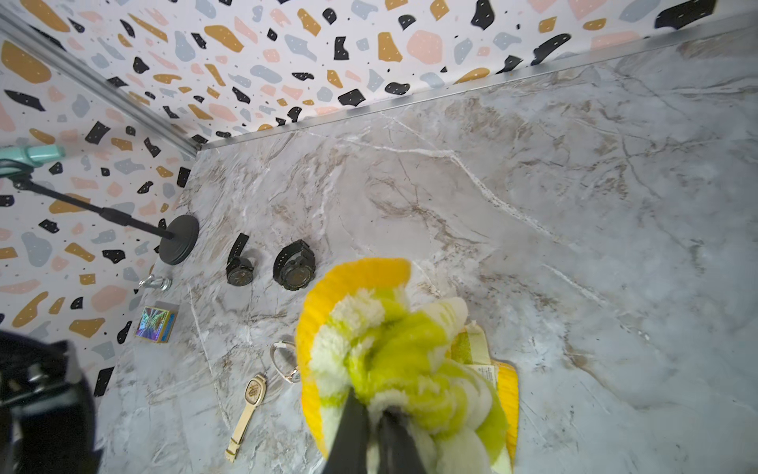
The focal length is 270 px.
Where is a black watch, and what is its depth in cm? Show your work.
Location: (241, 269)
Edge pixels: (240, 233), (240, 286)
Size in pixels = 286 - 233 = 53 px
True size: about 10.0 cm
Distance from the camera = focal length * true size / size in pixels = 270 * 10.0 / 53 = 50.9 cm
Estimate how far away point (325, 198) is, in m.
0.494
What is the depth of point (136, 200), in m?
0.672
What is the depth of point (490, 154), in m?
0.393
